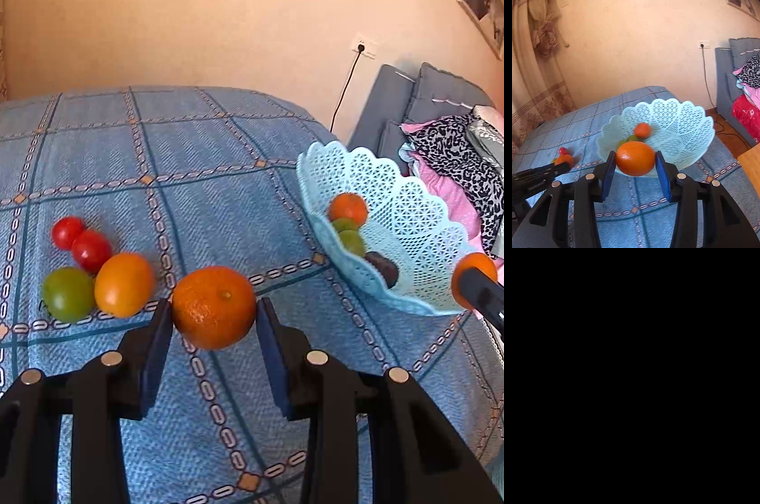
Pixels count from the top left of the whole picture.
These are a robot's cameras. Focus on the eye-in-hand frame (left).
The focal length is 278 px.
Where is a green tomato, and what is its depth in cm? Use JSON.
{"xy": [66, 294], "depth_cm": 14.4}
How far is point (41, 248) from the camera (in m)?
0.187
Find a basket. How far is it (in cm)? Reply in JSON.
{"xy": [421, 225], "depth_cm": 26.1}
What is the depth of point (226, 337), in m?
0.115
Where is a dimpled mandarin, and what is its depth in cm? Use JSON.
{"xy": [214, 307], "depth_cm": 11.4}
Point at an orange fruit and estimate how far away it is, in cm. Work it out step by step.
Pixel: (123, 284)
Endpoints: (99, 269), (149, 299)
Span in pixels = sqrt((149 - 99)^2 + (299 - 269)^2) = 58 px
Real span ≈ 3.5 cm
Distance = focal length * real span / span in pixels = 278 * 3.5 / 58 = 16.8 cm
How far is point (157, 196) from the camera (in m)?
0.250
